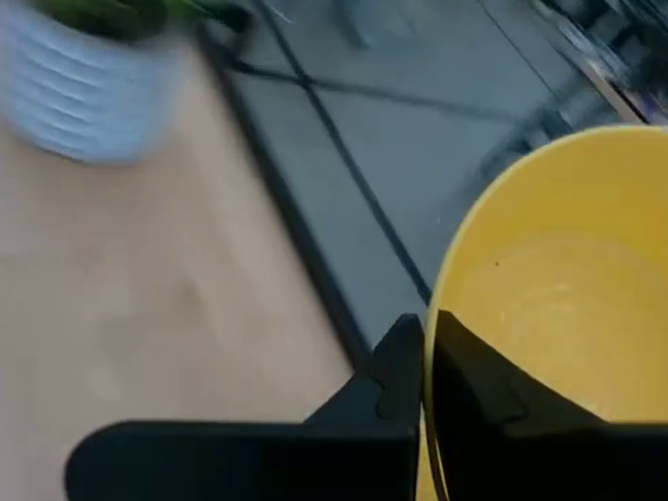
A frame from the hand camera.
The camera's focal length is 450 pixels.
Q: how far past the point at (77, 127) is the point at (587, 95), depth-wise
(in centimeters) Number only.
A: 216.6
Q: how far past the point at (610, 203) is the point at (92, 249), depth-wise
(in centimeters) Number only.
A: 24.5
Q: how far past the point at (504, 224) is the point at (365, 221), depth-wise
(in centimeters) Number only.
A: 178.3
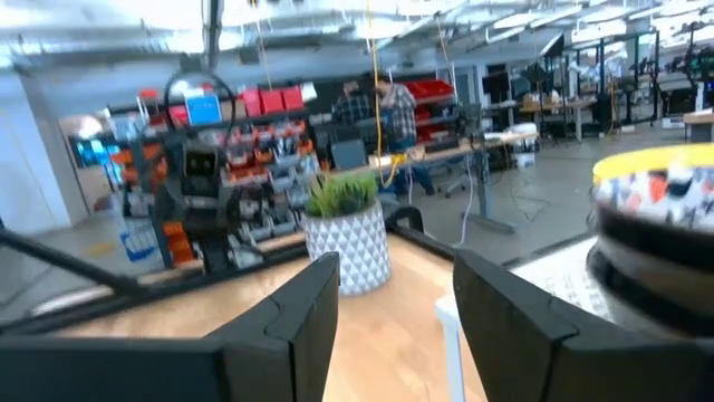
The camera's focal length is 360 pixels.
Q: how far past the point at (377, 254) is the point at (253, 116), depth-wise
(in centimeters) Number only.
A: 154.1
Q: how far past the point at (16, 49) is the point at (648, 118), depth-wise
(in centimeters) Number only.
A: 132.1
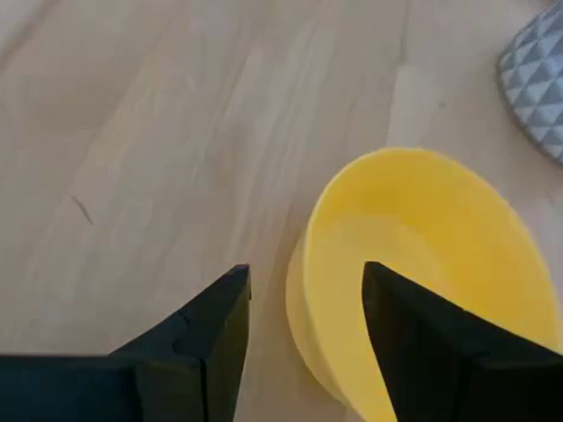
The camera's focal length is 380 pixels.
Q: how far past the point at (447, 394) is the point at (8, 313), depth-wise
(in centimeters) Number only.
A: 6.4
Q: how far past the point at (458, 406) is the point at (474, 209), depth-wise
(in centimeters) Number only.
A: 12.2
